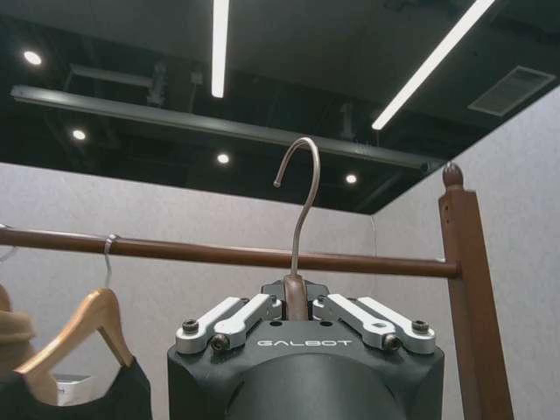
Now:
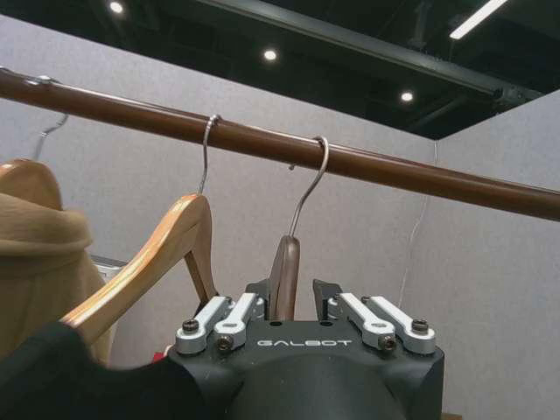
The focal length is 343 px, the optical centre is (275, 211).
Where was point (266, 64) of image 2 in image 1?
[221, 166]
